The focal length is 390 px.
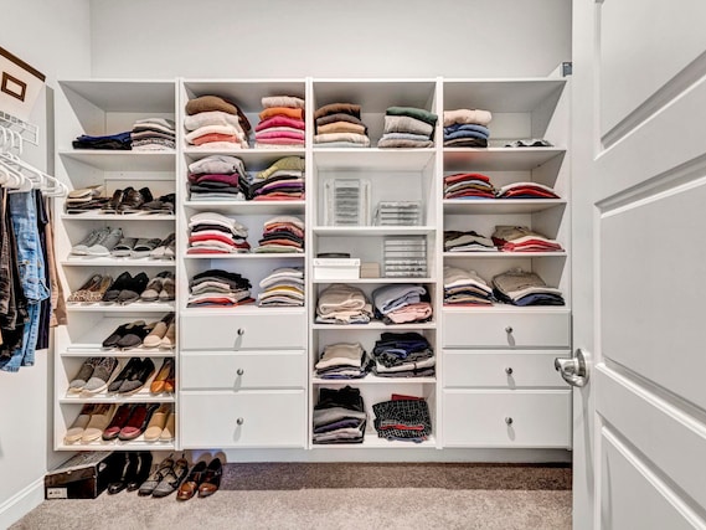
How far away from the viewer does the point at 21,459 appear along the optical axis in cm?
174

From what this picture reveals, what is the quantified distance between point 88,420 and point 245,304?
3.25ft

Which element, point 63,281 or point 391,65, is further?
point 391,65

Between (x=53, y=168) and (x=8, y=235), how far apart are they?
2.62 ft

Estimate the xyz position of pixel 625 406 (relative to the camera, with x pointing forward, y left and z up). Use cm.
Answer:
(69, -48, -25)

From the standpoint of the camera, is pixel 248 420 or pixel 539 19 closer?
pixel 248 420

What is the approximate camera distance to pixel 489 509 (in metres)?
1.79

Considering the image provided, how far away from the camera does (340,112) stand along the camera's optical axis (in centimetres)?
199

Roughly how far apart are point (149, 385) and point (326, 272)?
108 centimetres

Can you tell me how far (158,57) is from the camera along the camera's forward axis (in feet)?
7.37

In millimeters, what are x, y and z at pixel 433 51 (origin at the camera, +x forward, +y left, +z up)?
(2273, -467, 1237)

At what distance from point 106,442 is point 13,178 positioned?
1.32m

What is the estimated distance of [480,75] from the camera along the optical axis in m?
2.27

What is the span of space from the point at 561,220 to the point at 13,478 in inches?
111

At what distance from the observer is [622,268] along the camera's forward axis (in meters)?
0.71

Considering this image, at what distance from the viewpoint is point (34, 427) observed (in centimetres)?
181

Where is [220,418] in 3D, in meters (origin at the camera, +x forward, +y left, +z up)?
(1.87, 0.64, -0.74)

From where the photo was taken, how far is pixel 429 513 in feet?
5.76

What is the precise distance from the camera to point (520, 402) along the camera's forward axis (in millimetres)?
1917

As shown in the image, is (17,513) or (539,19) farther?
(539,19)

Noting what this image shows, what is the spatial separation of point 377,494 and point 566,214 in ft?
5.42
